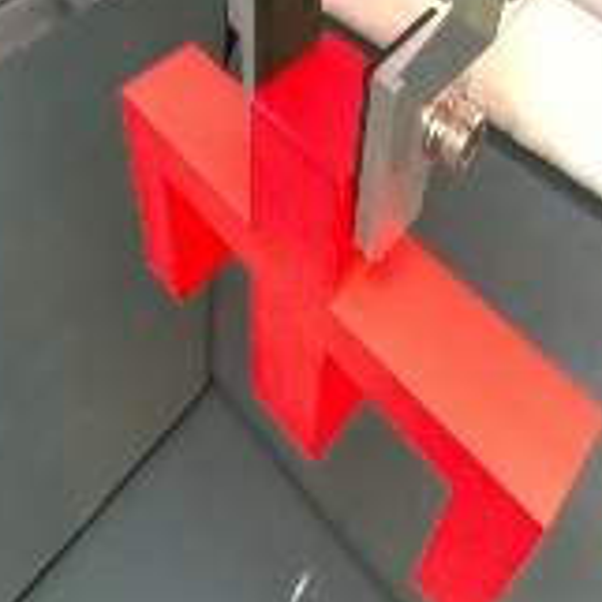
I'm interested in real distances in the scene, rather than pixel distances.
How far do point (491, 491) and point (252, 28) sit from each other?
10.1 centimetres

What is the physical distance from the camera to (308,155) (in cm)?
13.8

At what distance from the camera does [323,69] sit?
0.152m

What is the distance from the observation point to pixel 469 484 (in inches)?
5.78

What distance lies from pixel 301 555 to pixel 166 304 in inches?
6.04

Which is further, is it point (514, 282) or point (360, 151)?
point (514, 282)

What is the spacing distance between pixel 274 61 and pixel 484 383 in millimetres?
81

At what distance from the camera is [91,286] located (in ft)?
1.220

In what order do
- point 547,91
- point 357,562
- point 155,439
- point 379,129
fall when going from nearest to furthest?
point 379,129, point 547,91, point 357,562, point 155,439

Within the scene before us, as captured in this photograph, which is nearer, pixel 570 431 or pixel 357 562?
pixel 570 431

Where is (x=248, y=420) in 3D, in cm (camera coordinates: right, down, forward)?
(-3.6, 6.2, 41.0)

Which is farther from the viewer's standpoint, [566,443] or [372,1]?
[372,1]

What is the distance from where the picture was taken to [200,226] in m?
0.231

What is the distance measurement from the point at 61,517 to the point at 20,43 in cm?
57.1

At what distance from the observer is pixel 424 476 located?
34.8 cm

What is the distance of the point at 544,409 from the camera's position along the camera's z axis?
14.7cm

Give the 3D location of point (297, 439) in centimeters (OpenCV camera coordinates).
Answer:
(-0.1, 3.7, 21.2)

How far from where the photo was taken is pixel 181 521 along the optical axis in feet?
1.250

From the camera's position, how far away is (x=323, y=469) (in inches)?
14.95

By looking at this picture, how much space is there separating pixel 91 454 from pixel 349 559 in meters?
0.172

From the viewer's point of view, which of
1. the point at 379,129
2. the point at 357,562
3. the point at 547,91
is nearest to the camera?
the point at 379,129

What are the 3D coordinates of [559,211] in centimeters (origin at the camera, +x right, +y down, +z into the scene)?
(14.0, -3.7, 31.8)

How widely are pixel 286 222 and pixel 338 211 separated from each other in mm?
23
